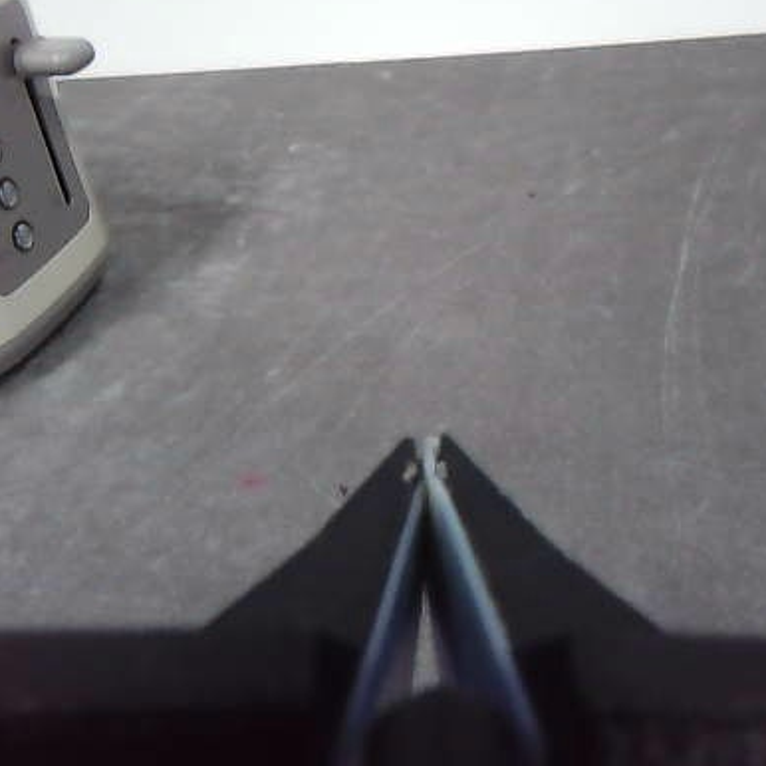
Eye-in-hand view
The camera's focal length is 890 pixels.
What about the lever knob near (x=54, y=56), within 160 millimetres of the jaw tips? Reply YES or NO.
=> NO
